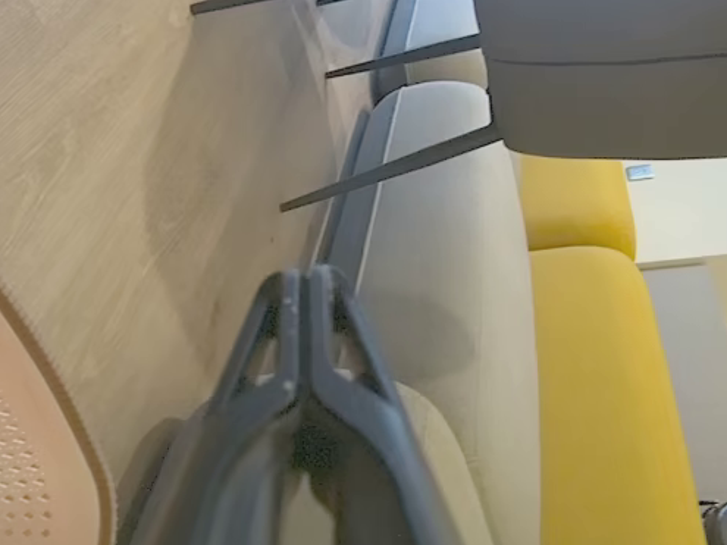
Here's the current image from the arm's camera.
nearer of the spot at [699, 385] and the spot at [87, 204] - the spot at [87, 204]
the spot at [12, 332] camera depth - 46.2 cm
viewer distance to the spot at [162, 204] - 90.1 cm
the spot at [513, 366] depth - 128.7 cm
the spot at [262, 110] z-depth - 122.1 cm
